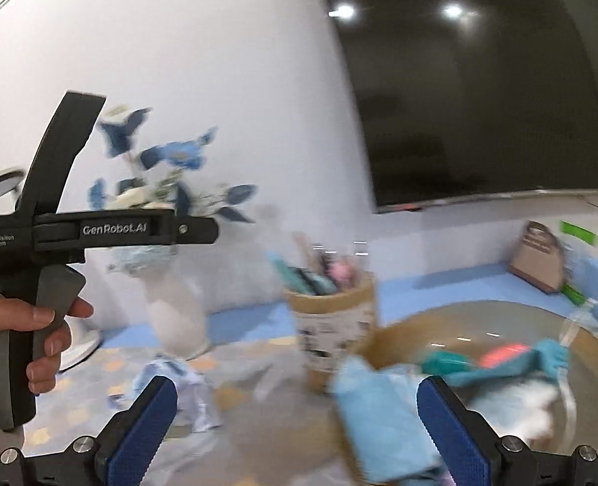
I'd like the distance from the camera to the point at (386, 278).
A. 17 cm
B. 31 cm
C. 57 cm
=> C. 57 cm
the camera and the point at (239, 293) more than 40 cm apart?
A. No
B. Yes
=> B. Yes
Which lies at a shorter distance from the camera: the point at (389, 255) or the point at (126, 474)?
A. the point at (389, 255)
B. the point at (126, 474)
=> B. the point at (126, 474)
